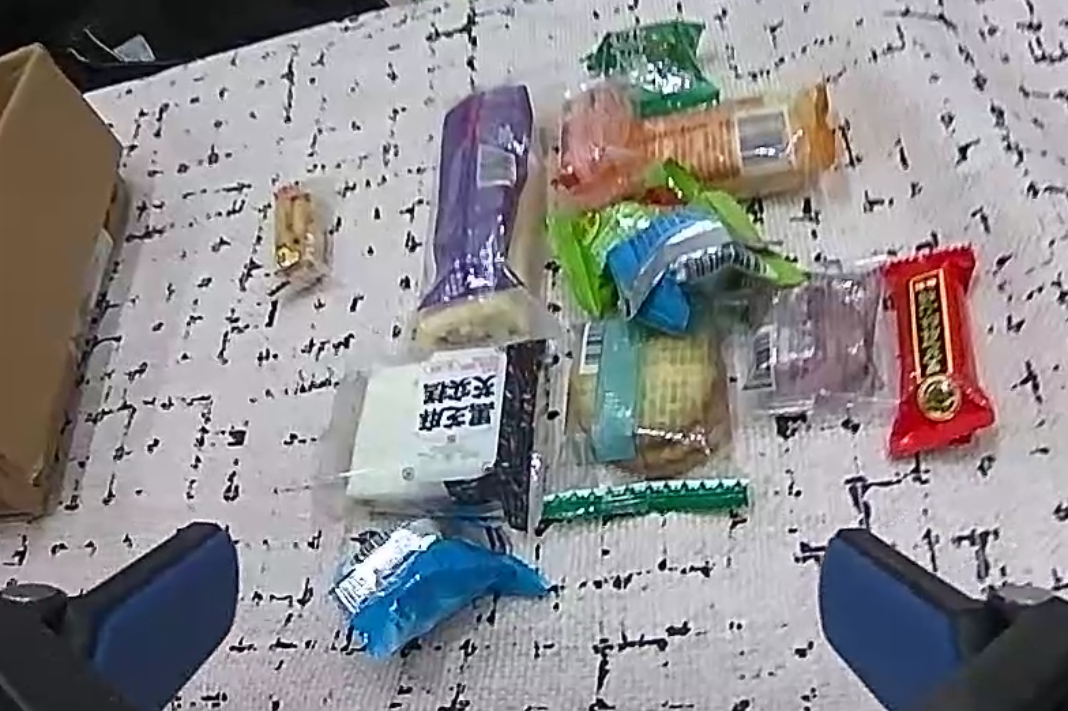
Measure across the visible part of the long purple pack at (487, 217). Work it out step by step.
True span ≈ 4.0 cm
Endpoints: (435, 214), (540, 222)
Span in pixels = √((540 - 435)² + (222 - 214)²) = 105 px
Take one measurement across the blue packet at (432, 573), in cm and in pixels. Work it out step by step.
True span ≈ 5.1 cm
Endpoints: (341, 610), (498, 547)
Span in pixels = √((498 - 341)² + (610 - 547)²) = 169 px
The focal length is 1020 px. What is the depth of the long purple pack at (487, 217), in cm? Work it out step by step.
Distance = focal length × true span / span in pixels = 1020 × 4.0 / 105 = 38.9 cm
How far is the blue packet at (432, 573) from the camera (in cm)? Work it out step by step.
Distance = focal length × true span / span in pixels = 1020 × 5.1 / 169 = 30.8 cm
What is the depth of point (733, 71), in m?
0.431
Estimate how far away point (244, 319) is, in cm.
42.5
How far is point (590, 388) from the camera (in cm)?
32.6
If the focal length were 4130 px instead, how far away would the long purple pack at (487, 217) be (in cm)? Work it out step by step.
Distance = focal length × true span / span in pixels = 4130 × 4.0 / 105 = 157.3 cm
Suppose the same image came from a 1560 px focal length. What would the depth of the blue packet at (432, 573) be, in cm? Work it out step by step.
Distance = focal length × true span / span in pixels = 1560 × 5.1 / 169 = 47.1 cm
